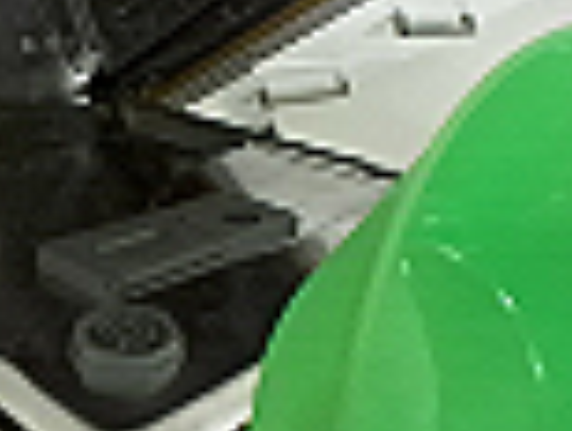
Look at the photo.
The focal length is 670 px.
3D distance between the surface at [40, 48] and the surface at [464, 144] (metres)	0.882
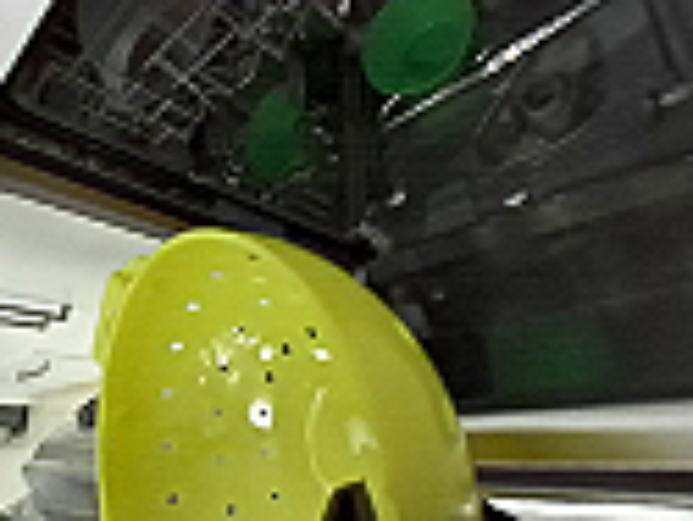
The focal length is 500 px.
3D distance between the surface at [202, 329] and the surface at [540, 180] (metres)	0.507
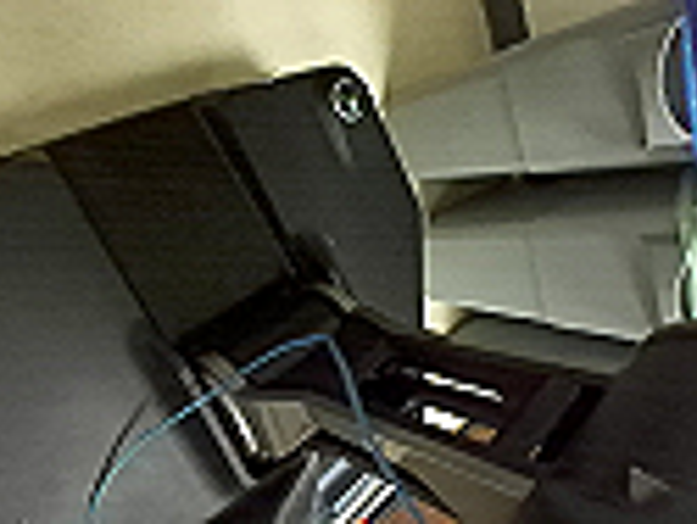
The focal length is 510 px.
3D distance between the surface at [387, 142] and the surface at [521, 270] (metres)	0.403
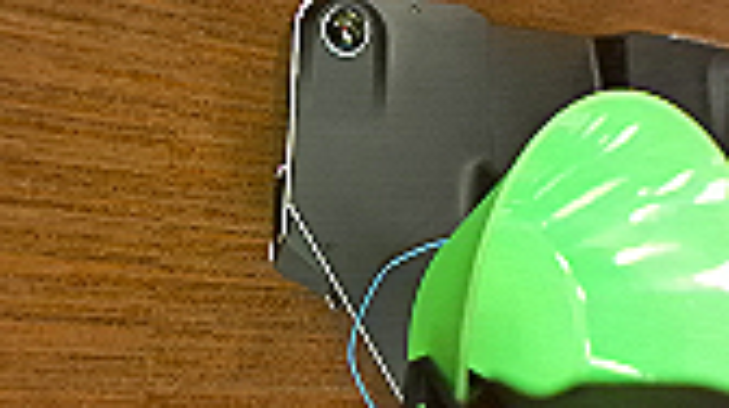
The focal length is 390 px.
3D distance between the surface at [362, 93] and the surface at [440, 188] (metres)	0.137
